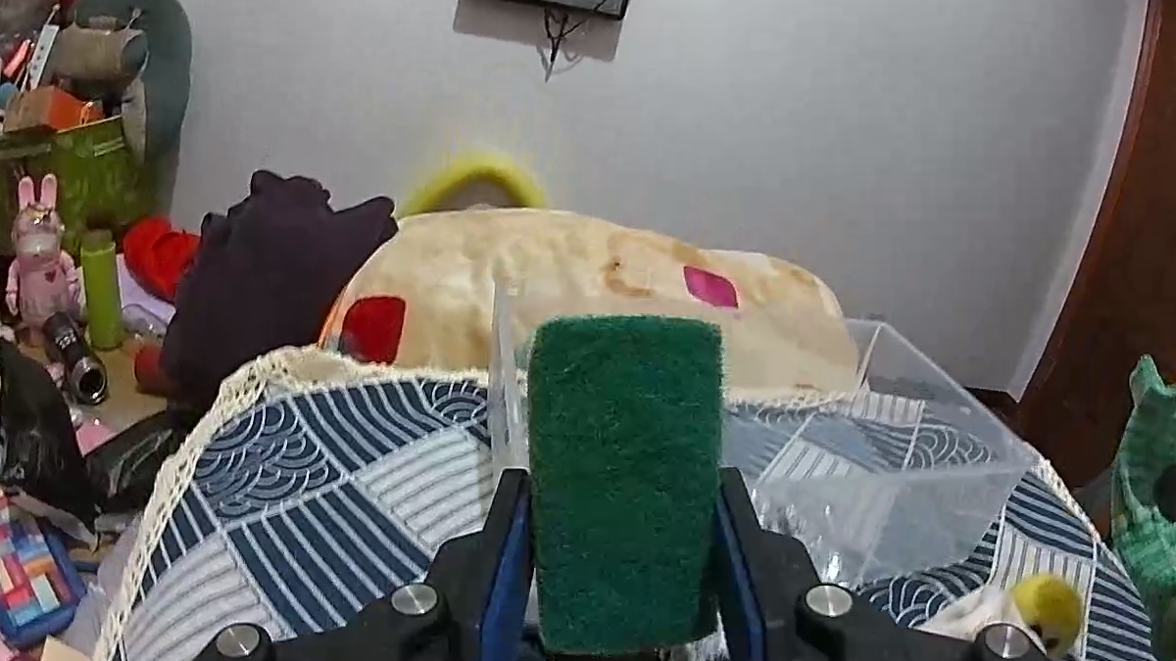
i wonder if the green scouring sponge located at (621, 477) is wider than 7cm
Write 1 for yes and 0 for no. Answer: 0
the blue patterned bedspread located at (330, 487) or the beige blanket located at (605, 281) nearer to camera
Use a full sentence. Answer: When the blue patterned bedspread located at (330, 487) and the beige blanket located at (605, 281) are compared by distance to the camera, the closer is the blue patterned bedspread.
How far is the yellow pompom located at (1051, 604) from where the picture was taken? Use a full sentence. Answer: Looking through the camera, the yellow pompom located at (1051, 604) is about 20cm away.
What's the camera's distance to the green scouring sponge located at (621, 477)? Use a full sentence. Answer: The green scouring sponge located at (621, 477) lies at roughly 10cm from the camera.
